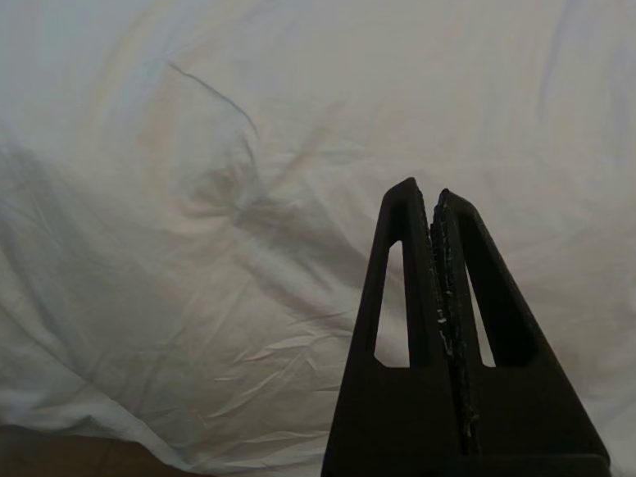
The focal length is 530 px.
Q1. What is the depth value of point (469,158) (centimetres)? Digits only.
A1. 34.7

Q2. Point (0,330) is how far from the camera (centimetres)? Digits only.
A2. 48.6

Q3. Would you say point (31,81) or point (632,165) is farther from the camera?
A3. point (31,81)

Q4. How far does point (202,225) lie from the point of view of this shot (centimetres)? Digits only.
A4. 39.4

